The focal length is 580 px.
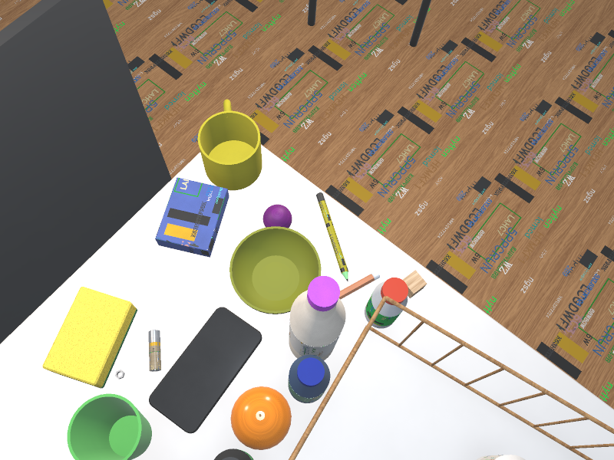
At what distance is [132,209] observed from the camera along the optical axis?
136.5cm

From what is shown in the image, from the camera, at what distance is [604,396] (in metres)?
1.655

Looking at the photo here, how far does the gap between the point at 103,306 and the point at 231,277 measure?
6.36 inches

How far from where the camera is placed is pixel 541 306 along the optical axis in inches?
68.87

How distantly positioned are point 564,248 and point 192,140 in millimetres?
1248

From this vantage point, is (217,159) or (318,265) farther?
(217,159)

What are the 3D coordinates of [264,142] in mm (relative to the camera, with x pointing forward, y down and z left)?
(1924, -293, 142)

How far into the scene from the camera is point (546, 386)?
0.740 m

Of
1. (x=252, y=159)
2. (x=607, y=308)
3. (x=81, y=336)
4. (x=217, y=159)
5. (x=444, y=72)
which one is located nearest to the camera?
(x=81, y=336)

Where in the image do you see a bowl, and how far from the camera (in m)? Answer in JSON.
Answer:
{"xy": [273, 268], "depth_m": 0.780}

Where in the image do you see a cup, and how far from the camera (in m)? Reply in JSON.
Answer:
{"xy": [108, 430], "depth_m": 0.690}

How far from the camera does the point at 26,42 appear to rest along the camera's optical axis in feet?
2.665

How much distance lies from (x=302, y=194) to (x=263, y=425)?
328mm

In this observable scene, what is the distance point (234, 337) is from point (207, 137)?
0.279 meters

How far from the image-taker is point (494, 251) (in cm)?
181.1

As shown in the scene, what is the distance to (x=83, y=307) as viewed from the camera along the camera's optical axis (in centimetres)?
71.8

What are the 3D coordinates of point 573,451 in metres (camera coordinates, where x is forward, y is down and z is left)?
(0.707, 0.271, -0.326)

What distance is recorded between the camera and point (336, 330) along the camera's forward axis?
607 mm

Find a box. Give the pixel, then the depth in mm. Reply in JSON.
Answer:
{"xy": [193, 217], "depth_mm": 779}

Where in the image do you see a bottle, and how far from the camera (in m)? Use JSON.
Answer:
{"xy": [316, 319], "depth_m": 0.575}

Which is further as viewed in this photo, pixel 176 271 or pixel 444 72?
pixel 444 72
